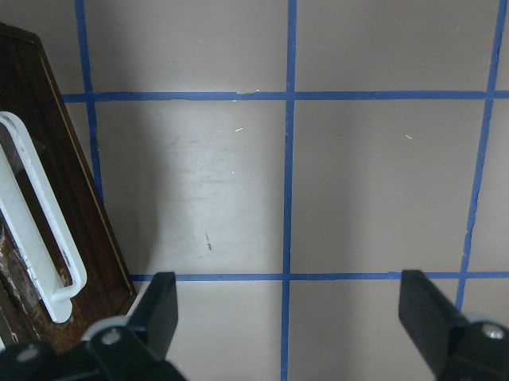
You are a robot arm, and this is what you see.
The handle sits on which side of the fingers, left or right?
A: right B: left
B
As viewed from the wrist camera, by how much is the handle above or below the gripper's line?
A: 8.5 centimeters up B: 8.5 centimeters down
B
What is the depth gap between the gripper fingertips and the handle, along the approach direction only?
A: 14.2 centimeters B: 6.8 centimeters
A
